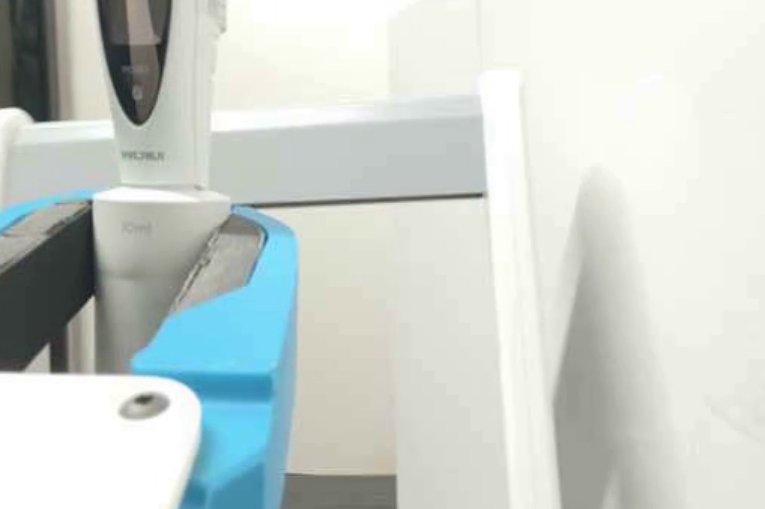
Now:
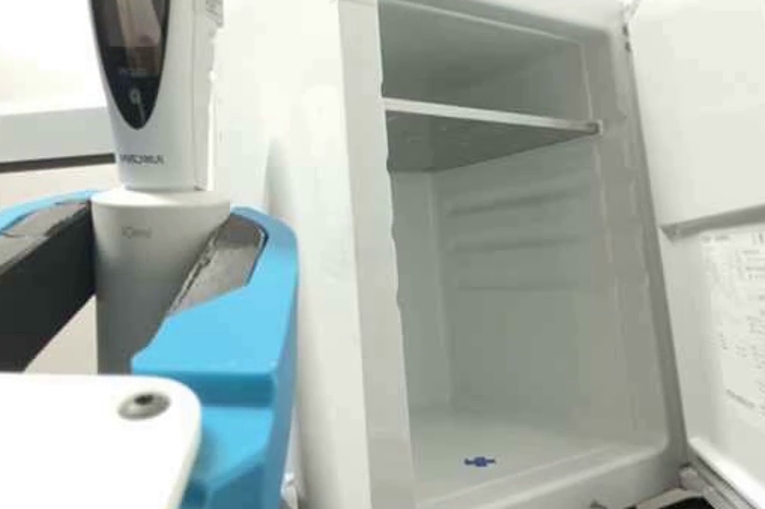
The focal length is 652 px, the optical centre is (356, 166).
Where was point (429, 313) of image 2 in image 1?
hidden
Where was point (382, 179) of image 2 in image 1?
out of view
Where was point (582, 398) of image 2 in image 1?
out of view
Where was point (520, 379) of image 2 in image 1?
out of view
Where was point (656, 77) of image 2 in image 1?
out of view
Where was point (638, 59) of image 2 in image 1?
out of view
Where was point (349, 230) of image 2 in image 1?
out of view
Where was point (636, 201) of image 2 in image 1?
out of view
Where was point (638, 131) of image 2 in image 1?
out of view
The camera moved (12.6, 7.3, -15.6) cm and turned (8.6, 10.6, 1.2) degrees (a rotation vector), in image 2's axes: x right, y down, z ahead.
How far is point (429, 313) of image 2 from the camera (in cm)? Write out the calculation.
Same point in image 1: hidden, so can't triangulate
Depth ≈ 78.1 cm
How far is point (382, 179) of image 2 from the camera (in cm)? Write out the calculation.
Same point in image 1: out of view, so can't triangulate
Depth ≈ 43.3 cm
